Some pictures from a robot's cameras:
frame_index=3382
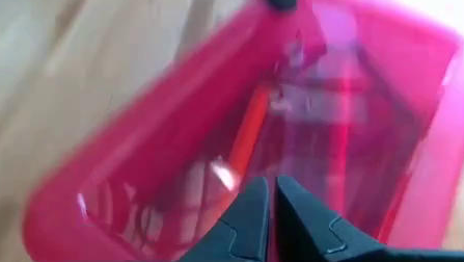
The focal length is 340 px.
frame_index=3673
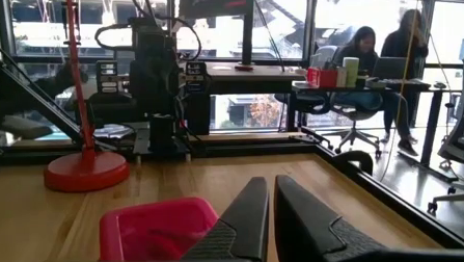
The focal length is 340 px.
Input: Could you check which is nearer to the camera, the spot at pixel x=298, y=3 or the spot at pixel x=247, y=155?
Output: spot at pixel x=247, y=155
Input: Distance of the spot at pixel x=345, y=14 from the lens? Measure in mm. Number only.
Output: 3500
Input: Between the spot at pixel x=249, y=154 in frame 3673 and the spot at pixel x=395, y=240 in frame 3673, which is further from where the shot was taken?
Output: spot at pixel x=249, y=154 in frame 3673
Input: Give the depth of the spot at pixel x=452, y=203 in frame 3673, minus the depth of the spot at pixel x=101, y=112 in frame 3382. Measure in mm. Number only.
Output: 2138
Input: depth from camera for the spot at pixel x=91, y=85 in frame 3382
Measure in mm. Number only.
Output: 226
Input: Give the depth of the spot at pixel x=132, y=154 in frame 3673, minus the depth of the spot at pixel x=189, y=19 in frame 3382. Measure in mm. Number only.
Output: 444
